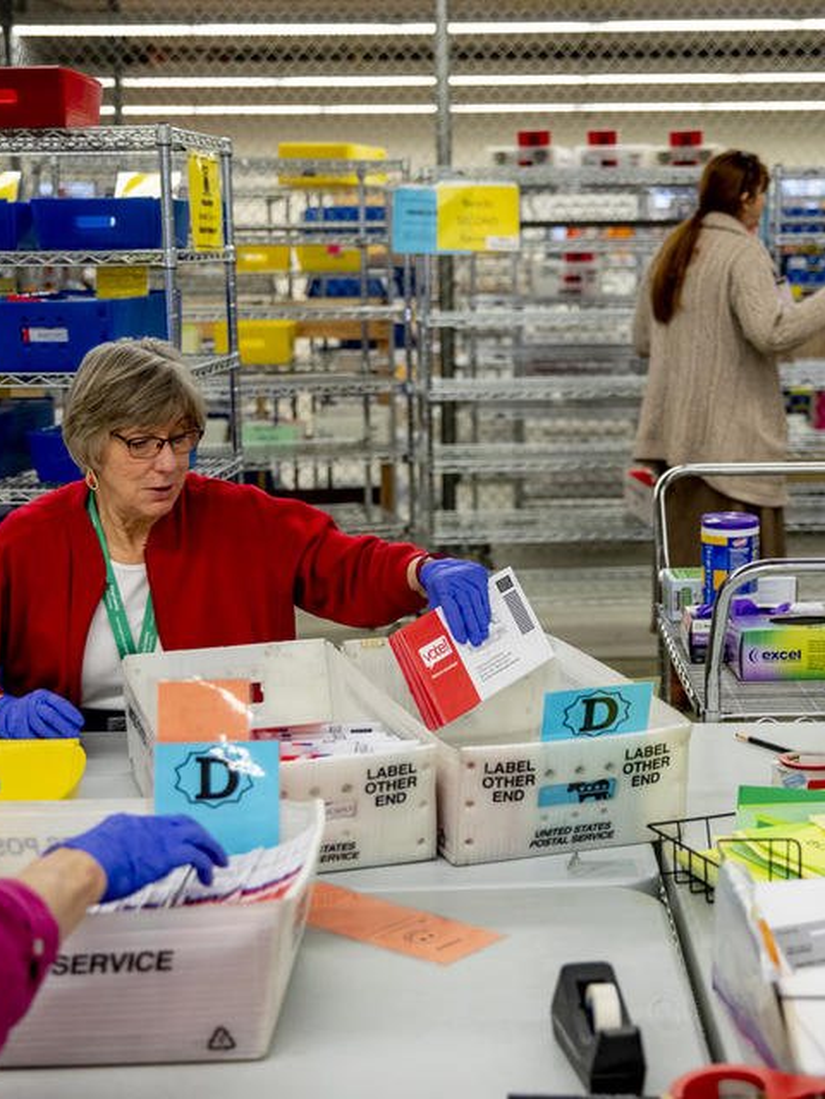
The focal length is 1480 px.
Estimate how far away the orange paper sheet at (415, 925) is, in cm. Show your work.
Edge pixels: (313, 888), (496, 942)
True size ≈ 23.1 cm
Apparent size = √((496 − 313)² + (942 − 888)²) = 191 px
Distance from the camera = focal length × true size / apparent size = 1480 × 23.1 / 191 = 179.0 cm
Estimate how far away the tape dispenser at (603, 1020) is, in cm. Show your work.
Edge pixels: (567, 963), (624, 1095)
True size ≈ 14.2 cm
Apparent size = √((624 − 567)² + (1095 − 963)²) = 144 px
Distance from the camera = focal length × true size / apparent size = 1480 × 14.2 / 144 = 145.9 cm
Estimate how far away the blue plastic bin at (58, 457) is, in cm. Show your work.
Edge pixels: (38, 430), (63, 485)
True size ≈ 17.7 cm
Apparent size = √((63 − 38)² + (485 − 430)²) = 60 px
Distance from the camera = focal length × true size / apparent size = 1480 × 17.7 / 60 = 436.6 cm
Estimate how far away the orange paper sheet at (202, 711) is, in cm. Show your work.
Edge pixels: (156, 713), (250, 712)
True size ≈ 10.5 cm
Apparent size = √((250 − 156)² + (713 − 712)²) = 94 px
Distance from the camera = focal length × true size / apparent size = 1480 × 10.5 / 94 = 165.3 cm
